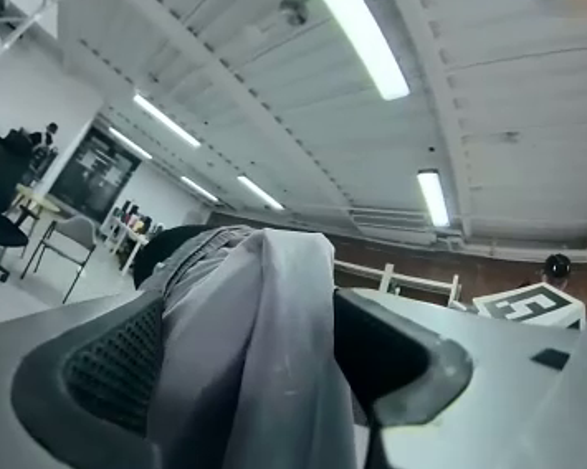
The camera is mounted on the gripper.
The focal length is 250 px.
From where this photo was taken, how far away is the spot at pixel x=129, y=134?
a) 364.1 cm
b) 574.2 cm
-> a)
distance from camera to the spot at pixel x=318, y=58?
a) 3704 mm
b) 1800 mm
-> b)
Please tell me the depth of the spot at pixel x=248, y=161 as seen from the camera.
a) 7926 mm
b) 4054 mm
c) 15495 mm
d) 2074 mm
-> b)
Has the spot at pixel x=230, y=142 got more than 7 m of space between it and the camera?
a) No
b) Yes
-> a)
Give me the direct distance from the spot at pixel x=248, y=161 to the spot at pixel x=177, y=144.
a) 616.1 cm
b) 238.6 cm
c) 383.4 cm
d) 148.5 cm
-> d)
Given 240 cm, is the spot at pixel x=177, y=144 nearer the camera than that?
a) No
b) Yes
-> a)
